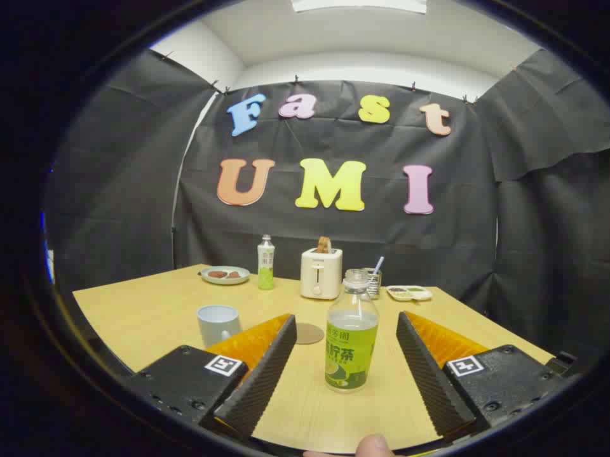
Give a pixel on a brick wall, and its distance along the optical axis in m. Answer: I can't answer that: there isn't a brick wall in the photo.
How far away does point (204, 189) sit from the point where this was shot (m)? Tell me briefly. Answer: Estimated at 1.086 metres.
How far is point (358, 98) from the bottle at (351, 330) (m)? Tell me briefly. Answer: Somewhere around 1.350 metres.
